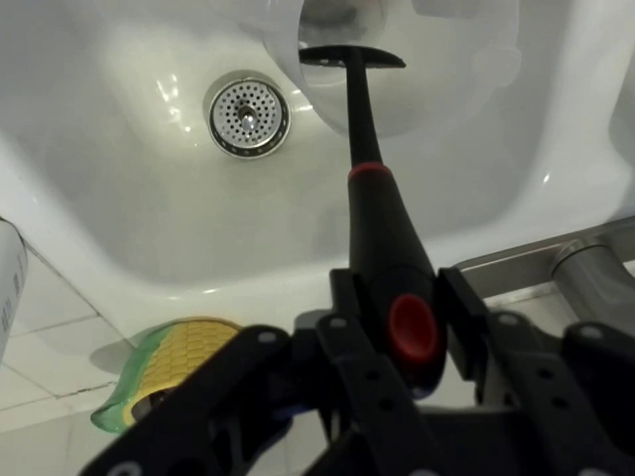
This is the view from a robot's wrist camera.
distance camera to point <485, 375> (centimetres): 13
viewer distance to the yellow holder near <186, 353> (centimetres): 39
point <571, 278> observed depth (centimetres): 42
